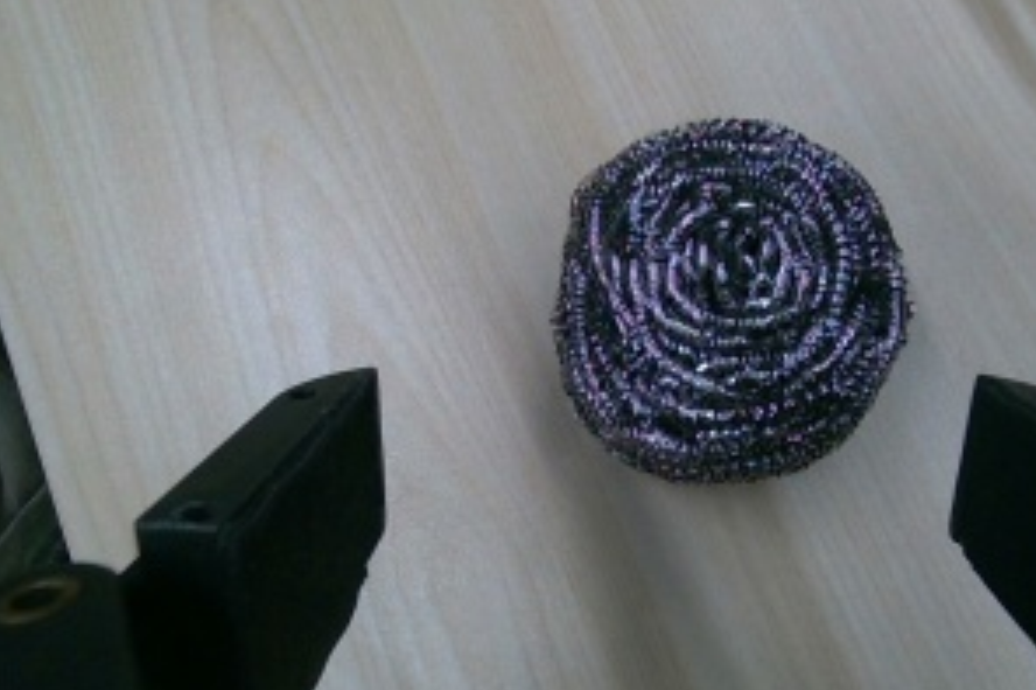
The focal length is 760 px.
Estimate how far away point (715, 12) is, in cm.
16.5
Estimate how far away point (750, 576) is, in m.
0.15
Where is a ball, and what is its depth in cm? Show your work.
Pixel: (733, 320)
Endpoints: (731, 120), (731, 478)
Span in pixels = 478 - 120 = 358 px
True span ≈ 5.8 cm
Depth = focal length * true span / span in pixels = 760 * 5.8 / 358 = 12.3 cm
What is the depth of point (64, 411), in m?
0.16
